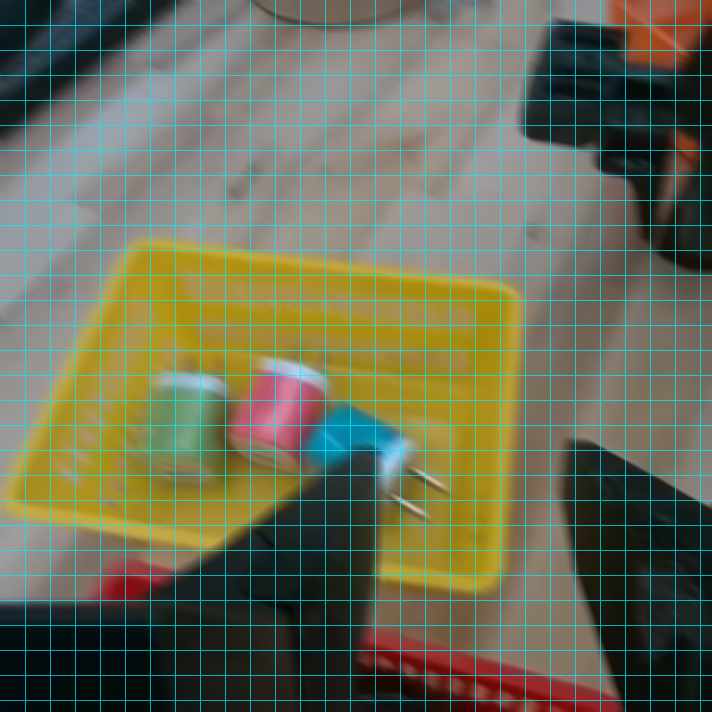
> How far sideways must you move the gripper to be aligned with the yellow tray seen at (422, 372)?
1.0 centimetres left
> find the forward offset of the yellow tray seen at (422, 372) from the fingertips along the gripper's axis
16.3 centimetres
